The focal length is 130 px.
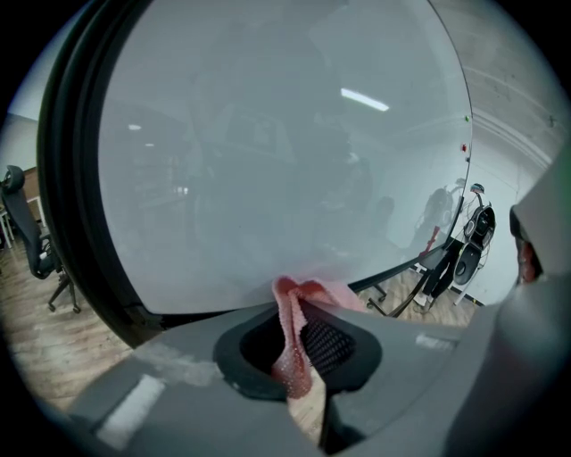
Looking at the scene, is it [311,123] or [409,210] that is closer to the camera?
[311,123]

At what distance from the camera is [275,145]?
61 mm

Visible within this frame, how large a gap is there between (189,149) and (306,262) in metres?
0.111

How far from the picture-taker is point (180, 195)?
0.167 feet

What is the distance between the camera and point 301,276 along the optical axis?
11.1 centimetres

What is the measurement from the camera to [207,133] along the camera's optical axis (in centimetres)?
4.6

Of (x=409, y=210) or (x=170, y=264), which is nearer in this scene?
(x=170, y=264)

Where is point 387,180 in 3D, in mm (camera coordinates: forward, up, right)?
(106, 47, 94)

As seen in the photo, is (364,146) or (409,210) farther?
(409,210)

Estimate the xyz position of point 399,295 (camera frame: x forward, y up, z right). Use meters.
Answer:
(1.291, -0.818, 1.384)

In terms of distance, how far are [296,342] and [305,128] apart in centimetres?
14.5

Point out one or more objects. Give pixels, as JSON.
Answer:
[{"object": "pink cloth", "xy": [289, 325]}]

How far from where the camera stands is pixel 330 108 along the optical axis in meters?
0.060

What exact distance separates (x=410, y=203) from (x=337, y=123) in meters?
0.159

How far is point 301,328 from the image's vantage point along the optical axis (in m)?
0.090

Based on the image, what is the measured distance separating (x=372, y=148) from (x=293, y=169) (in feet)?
0.237

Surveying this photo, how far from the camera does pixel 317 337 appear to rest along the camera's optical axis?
0.076m

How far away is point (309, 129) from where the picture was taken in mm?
63
